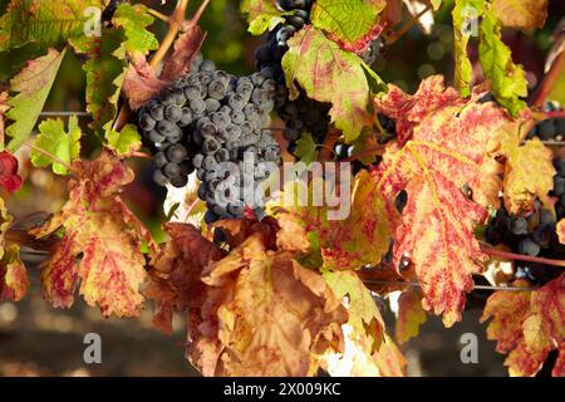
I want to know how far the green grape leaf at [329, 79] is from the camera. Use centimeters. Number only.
116.9
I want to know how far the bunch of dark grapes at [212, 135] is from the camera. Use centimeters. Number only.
118.0
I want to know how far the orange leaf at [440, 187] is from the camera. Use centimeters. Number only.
116.3
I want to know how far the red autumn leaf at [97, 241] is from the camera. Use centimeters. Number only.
119.0
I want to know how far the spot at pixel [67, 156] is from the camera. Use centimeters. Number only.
125.3
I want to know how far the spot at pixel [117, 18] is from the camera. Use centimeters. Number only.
118.3
